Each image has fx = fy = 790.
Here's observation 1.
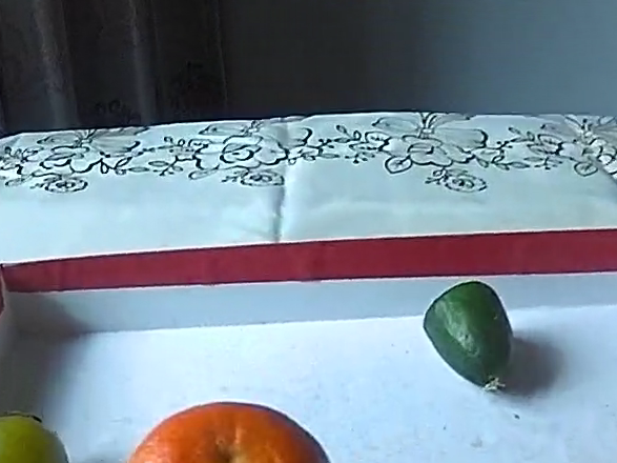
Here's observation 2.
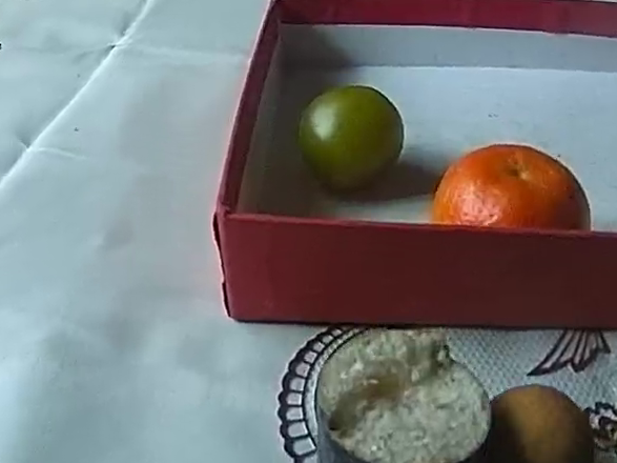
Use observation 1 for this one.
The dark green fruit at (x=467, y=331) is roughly 1.1 in across.
